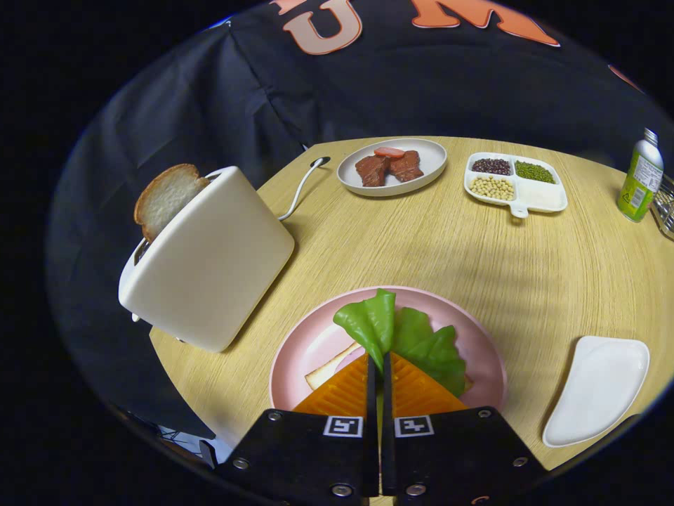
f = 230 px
shallower of point (271, 339) and the pink plate at (307, 344)	The pink plate at (307, 344).
true distance the pink plate at (307, 344) to the wooden table at (472, 247)	22 cm.
lens-to-leafy greens at (374, 323) distance	15 cm.
the wooden table at (472, 247) distance to camera	23 cm.
the white dish at (391, 168) farther than the divided dish at (516, 182) by	13 cm.
range delta point (541, 239) minus point (518, 329)	4 cm.
